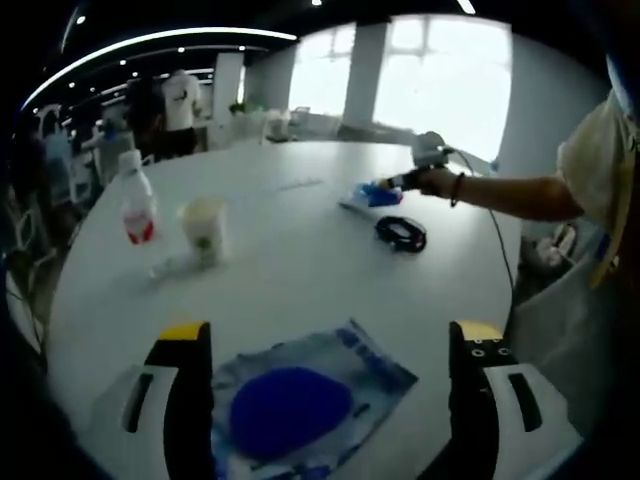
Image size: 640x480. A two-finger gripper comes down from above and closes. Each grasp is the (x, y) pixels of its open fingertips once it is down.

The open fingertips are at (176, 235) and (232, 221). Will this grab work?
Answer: Yes

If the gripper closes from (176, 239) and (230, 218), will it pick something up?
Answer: Yes

